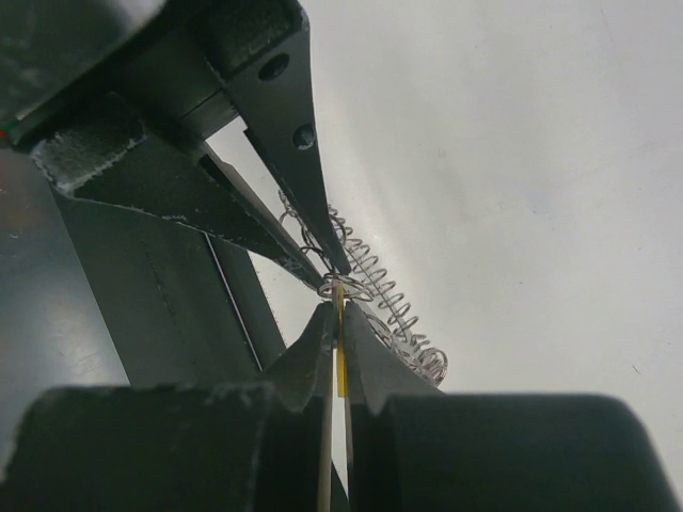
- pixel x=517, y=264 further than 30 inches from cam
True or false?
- false
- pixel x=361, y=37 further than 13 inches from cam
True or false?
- true
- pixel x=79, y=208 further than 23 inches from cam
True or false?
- false
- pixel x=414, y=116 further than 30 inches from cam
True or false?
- false
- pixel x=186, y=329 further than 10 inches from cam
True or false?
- true
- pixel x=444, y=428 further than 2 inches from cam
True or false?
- false
